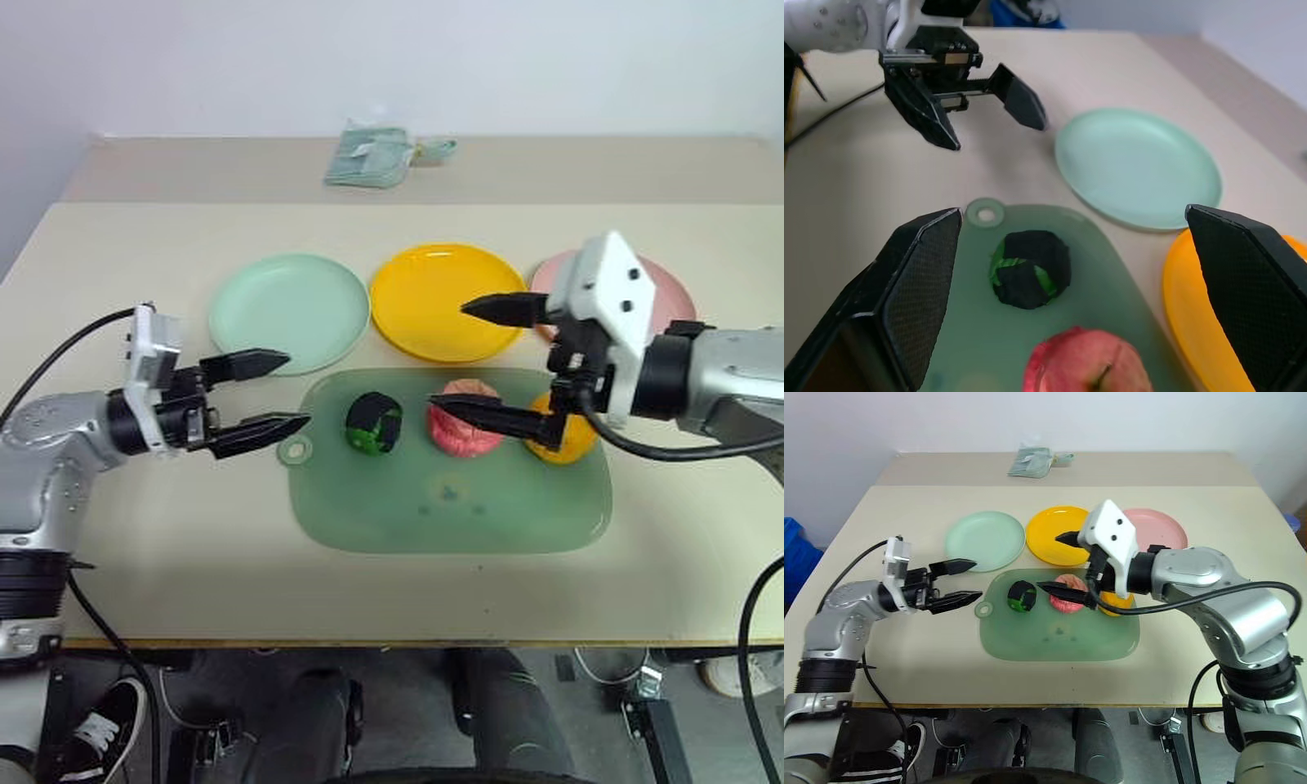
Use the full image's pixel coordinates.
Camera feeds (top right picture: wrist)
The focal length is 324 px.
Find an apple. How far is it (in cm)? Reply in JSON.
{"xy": [1086, 367], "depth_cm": 17.5}
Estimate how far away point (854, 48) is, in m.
0.268
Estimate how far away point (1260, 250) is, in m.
0.069
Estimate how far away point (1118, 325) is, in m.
0.261
